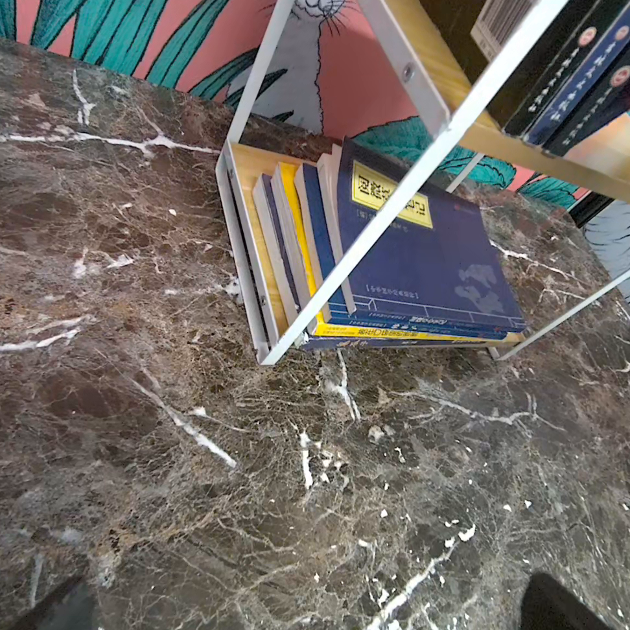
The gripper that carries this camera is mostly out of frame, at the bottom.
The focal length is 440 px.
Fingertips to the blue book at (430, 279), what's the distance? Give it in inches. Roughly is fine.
Roughly 12 in.
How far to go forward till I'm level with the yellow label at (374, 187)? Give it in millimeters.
Roughly 301 mm.
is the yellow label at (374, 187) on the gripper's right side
Yep.
